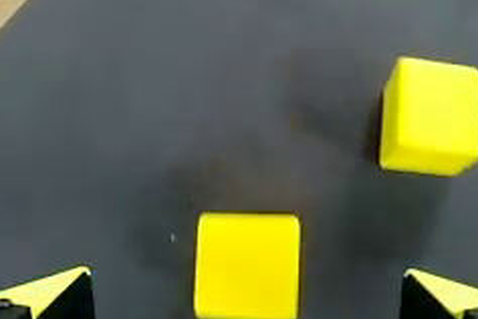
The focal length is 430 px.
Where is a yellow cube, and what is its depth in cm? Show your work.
Position in the image: (247, 253)
Endpoints: (197, 267), (298, 270)
Size in pixels = sqrt((298 - 197)**2 + (270 - 267)**2) = 101 px
Actual size ~ 2.9 cm
Distance from the camera = focal length * actual size / size in pixels = 430 * 2.9 / 101 = 12.3 cm
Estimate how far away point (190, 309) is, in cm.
14.0
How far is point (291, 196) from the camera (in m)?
0.150
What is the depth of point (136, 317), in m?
0.141
